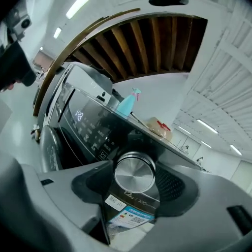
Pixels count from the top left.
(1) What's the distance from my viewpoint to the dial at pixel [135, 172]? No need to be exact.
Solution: approximately 9 centimetres
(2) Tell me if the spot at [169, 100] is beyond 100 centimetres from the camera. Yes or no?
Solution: yes
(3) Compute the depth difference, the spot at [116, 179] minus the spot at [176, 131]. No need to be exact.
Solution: approximately -531 centimetres
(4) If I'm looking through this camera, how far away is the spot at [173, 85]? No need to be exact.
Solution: approximately 141 centimetres
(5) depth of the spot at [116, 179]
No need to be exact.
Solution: approximately 9 centimetres
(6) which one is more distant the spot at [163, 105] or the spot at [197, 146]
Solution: the spot at [197, 146]
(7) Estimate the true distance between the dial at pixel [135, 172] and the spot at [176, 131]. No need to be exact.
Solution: approximately 683 centimetres
